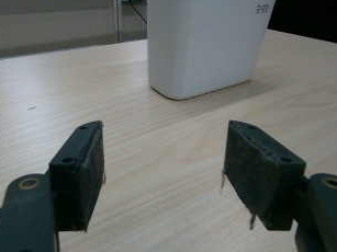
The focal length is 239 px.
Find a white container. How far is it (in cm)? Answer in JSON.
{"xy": [210, 40], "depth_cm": 25.0}
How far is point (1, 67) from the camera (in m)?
0.354
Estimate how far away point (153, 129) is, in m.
0.230
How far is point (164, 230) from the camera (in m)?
0.142
